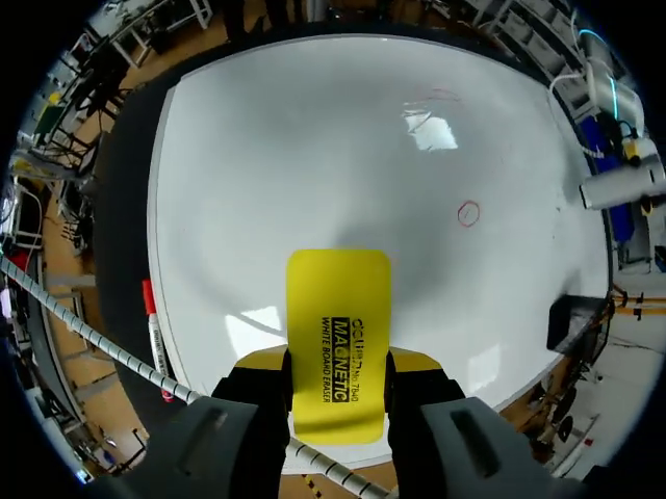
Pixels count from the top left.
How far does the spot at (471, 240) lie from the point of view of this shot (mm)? 195 mm.
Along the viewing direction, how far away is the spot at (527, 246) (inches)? 7.9 in.
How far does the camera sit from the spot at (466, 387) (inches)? 7.3 in.
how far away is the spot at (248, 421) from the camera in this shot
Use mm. 49 mm.
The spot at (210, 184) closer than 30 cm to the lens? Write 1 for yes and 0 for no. 1
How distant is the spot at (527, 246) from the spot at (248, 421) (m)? 0.310 m.
